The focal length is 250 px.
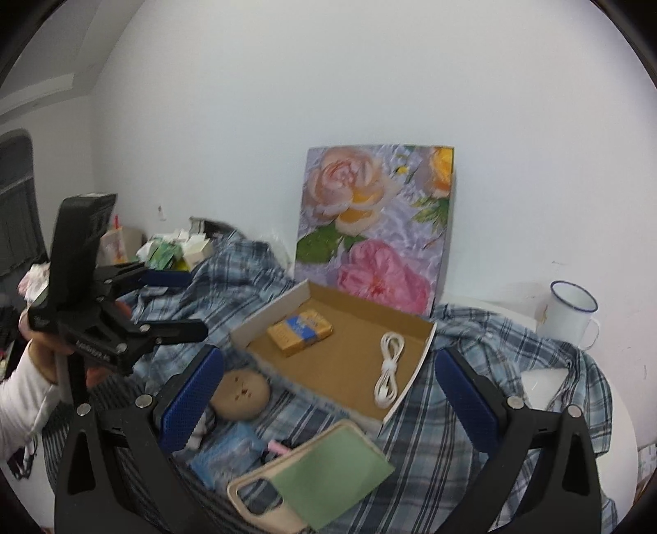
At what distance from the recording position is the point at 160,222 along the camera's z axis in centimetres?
98.9

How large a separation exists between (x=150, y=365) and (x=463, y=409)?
16.75 inches

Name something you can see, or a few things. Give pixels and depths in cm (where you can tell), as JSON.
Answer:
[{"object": "blue plaid shirt", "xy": [451, 411]}, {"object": "yellow-blue packet", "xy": [299, 325], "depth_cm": 37.9}, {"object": "tan round plush", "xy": [242, 392], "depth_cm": 27.0}, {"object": "blue tissue pack", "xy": [226, 455], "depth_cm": 18.1}, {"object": "flower painting", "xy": [374, 222], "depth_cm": 43.9}, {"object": "coiled white cable", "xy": [388, 372]}]

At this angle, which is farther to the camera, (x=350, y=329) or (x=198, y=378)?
(x=350, y=329)

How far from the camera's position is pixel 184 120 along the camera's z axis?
2.249ft

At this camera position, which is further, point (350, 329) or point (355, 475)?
point (350, 329)

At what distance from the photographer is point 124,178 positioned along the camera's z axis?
3.721 feet

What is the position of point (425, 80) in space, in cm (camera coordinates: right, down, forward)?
(18.5, -36.8, 34.6)

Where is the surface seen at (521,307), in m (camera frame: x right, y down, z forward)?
(0.410, 0.070, 0.415)

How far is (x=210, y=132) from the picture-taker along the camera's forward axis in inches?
25.34

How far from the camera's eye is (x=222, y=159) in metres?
0.66

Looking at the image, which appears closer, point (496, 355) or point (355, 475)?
point (355, 475)

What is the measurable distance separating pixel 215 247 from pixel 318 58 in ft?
1.75

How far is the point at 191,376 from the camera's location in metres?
0.08

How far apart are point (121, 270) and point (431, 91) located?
550mm

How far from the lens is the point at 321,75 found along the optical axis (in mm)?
431

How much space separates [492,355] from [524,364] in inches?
3.39

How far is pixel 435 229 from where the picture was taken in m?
0.38
